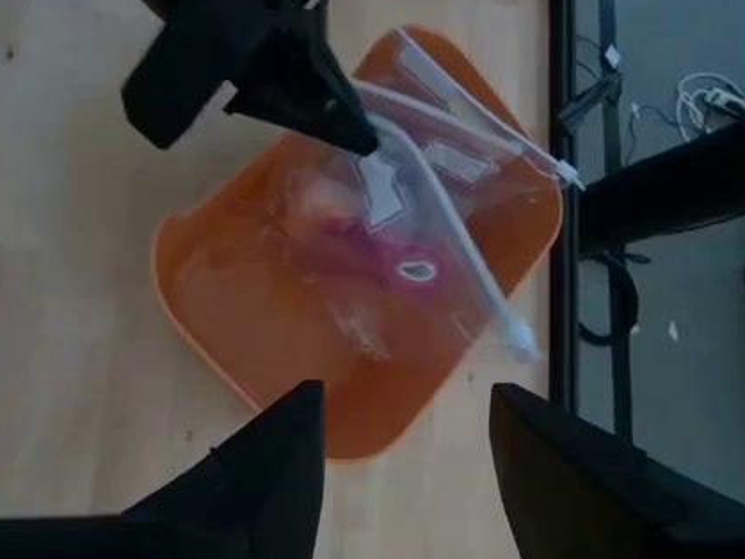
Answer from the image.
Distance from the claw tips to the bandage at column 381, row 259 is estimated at 10.7 inches.
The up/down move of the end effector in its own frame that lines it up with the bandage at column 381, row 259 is 2.0 inches down.
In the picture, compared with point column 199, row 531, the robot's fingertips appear higher.
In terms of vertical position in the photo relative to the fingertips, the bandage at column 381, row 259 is further up.
